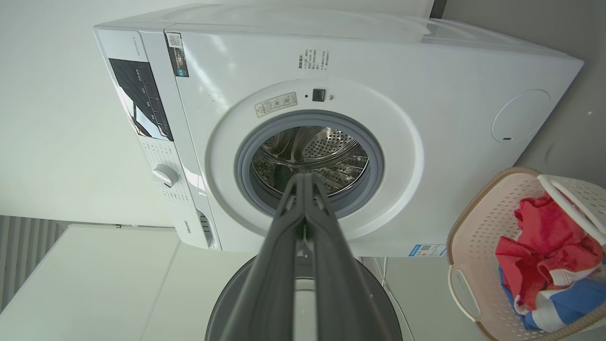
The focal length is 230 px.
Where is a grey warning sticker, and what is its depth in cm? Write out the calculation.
Location: (285, 101)
Opposite edges: (255, 111), (296, 97)
Apparent span = √((296 - 255)² + (111 - 97)²) = 43 px
Physical span ≈ 8.0 cm
Distance = focal length · physical span / apparent span = 230 · 8.0 / 43 = 42.8 cm
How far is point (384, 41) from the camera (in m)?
0.352
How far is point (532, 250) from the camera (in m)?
0.393
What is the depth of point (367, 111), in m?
0.443
